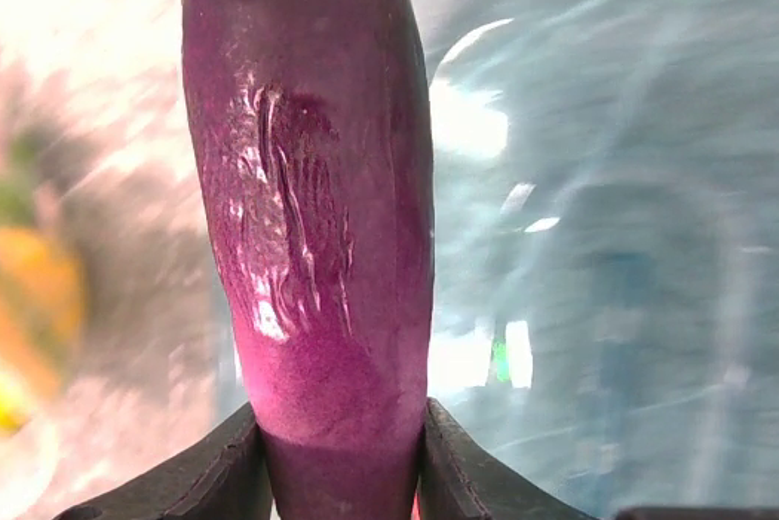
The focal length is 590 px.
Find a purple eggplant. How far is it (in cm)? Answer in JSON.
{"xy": [318, 205], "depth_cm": 9.5}
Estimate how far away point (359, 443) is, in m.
0.113
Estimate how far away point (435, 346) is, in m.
0.257
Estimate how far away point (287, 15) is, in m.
0.087
